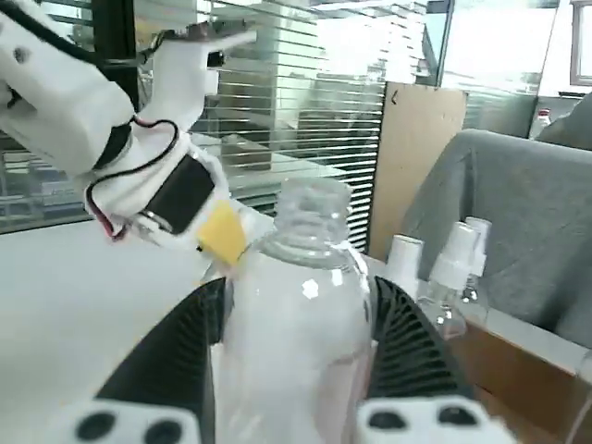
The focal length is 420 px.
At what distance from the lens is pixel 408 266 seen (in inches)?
10.45

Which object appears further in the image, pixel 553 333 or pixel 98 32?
pixel 98 32

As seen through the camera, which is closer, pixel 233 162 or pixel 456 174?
pixel 456 174

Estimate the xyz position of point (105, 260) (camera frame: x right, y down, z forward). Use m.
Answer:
(-0.228, 0.044, 0.479)

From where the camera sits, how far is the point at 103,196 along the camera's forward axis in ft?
0.796

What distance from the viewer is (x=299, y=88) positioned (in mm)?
1015

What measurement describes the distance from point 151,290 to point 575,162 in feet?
1.494

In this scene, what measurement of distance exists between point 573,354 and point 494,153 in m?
0.233

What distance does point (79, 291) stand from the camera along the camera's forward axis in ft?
1.358

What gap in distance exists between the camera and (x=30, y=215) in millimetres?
639

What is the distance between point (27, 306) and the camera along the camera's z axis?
1.245 feet

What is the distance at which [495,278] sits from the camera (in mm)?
523

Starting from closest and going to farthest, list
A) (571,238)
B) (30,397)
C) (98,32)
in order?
(30,397), (571,238), (98,32)

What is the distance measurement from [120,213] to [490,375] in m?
0.312

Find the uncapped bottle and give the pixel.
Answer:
[302, 351]

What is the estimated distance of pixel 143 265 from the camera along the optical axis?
48.1cm

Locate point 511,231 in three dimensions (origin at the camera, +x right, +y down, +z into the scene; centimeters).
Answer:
(24.3, 1.1, 49.1)

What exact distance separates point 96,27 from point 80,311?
51.0cm
